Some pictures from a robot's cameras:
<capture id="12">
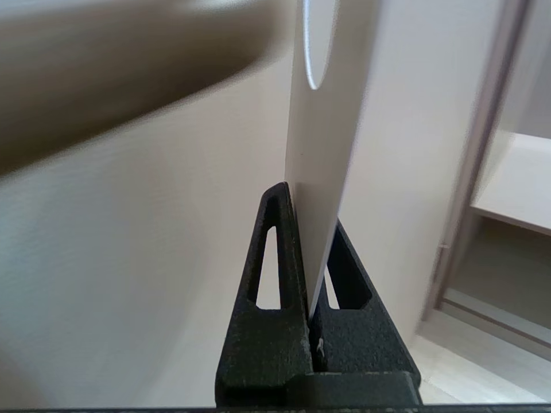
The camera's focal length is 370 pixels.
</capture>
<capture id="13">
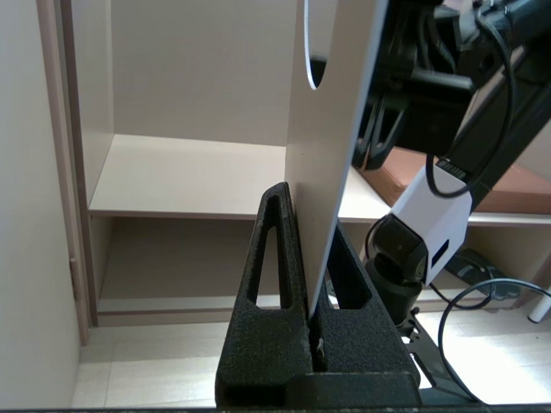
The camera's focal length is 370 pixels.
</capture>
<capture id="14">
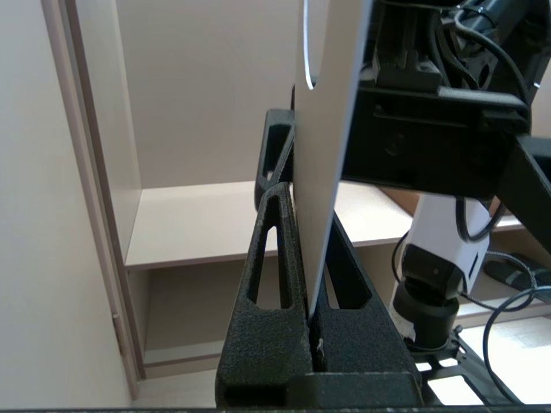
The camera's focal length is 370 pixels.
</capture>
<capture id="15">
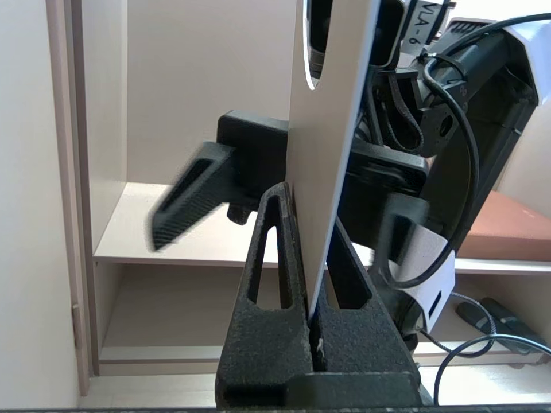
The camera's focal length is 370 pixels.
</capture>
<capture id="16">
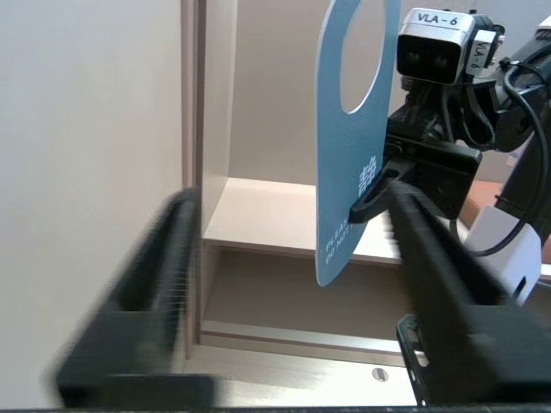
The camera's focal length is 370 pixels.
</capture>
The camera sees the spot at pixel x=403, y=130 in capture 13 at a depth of 28.0 centimeters.
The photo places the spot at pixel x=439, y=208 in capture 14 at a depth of 45.1 centimeters.
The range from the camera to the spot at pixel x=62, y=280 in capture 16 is 37.8 centimeters.
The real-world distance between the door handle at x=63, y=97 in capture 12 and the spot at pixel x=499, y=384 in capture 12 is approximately 118.4 centimeters.
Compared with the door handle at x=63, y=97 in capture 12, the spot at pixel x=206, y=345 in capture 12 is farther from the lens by 11.3 centimeters.
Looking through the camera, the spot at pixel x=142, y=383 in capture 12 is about 19.8 centimeters away.
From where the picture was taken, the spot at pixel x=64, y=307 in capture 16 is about 38.6 centimeters away.
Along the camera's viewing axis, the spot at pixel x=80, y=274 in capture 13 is 86.2 centimeters out.
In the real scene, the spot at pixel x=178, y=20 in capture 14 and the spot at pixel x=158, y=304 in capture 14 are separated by 90.0 centimeters, point to point.
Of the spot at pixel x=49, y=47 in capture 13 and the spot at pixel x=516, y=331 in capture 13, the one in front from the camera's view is the spot at pixel x=49, y=47 in capture 13.
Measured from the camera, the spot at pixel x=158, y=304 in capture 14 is 122.8 centimeters away.
